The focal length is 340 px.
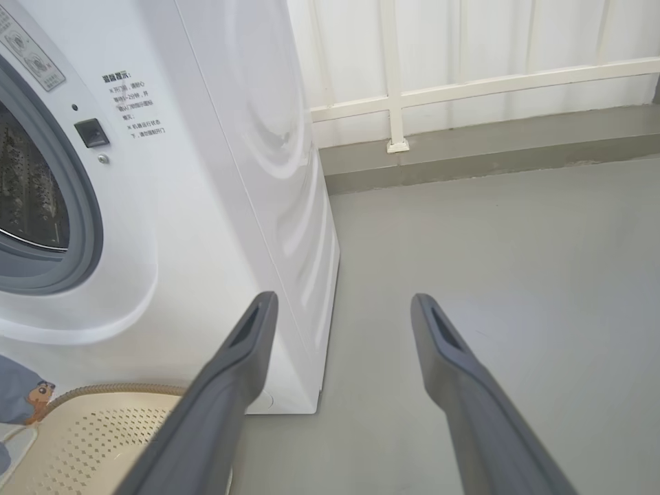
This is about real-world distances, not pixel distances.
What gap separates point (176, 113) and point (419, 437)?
46.4 centimetres

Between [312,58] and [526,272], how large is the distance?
741 millimetres

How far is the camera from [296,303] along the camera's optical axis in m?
0.430

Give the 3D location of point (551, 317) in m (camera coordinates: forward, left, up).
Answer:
(0.538, -0.363, -0.115)

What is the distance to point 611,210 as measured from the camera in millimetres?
712

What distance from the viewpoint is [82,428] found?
0.474 m

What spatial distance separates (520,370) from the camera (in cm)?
48.2

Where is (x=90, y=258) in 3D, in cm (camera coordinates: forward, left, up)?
(35.1, 25.5, -1.2)

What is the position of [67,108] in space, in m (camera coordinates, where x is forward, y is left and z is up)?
(0.254, 0.206, 0.109)

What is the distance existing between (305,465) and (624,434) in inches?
15.71

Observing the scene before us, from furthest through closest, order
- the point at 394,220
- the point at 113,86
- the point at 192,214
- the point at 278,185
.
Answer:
1. the point at 394,220
2. the point at 278,185
3. the point at 192,214
4. the point at 113,86

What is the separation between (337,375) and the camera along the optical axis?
54.0 centimetres

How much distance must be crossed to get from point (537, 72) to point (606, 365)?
774mm

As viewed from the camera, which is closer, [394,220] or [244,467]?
[244,467]

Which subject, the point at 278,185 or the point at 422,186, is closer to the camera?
the point at 278,185

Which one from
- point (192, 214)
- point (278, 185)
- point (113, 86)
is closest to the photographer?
point (113, 86)

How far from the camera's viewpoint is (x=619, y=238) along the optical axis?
64.2 cm

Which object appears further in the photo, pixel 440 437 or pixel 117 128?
pixel 440 437

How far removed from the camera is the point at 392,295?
2.155ft

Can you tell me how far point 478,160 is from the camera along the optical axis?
2.936 feet

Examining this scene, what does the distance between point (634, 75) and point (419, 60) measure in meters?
0.562

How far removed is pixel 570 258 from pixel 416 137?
1.926ft

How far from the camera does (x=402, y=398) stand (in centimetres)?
48.7
